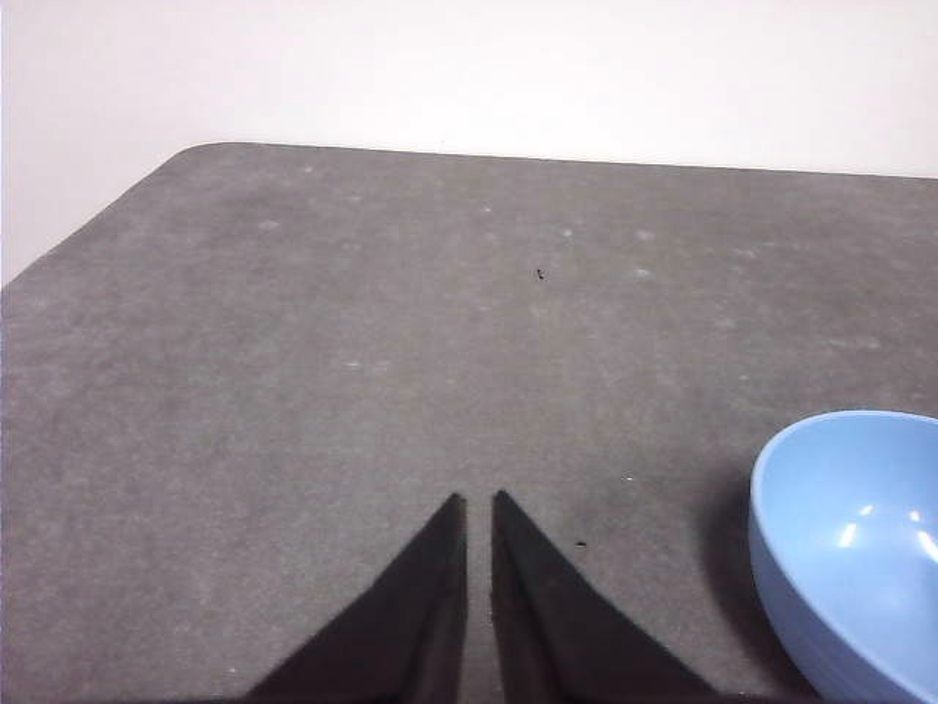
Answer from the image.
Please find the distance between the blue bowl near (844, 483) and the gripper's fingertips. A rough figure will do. 8 inches
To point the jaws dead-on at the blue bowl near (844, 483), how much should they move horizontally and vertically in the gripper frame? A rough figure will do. right: 6 inches, down: 3 inches
